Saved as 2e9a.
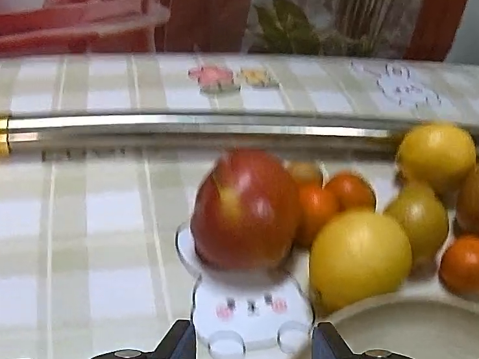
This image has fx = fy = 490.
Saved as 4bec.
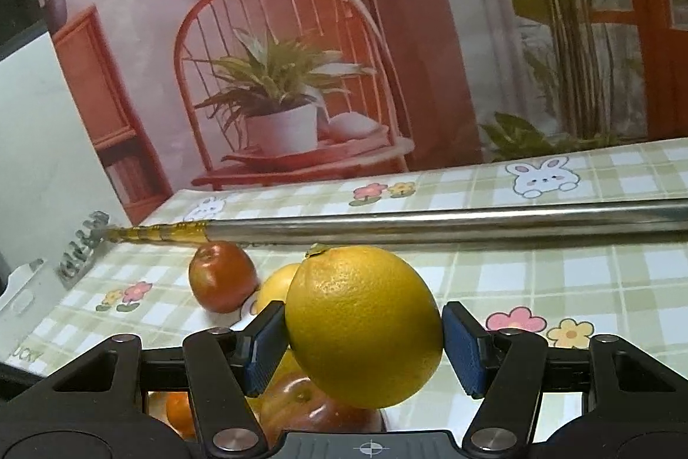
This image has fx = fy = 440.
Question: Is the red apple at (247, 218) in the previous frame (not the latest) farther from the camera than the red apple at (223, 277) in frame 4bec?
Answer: no

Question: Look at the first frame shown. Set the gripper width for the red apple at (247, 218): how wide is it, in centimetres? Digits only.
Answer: 6.0

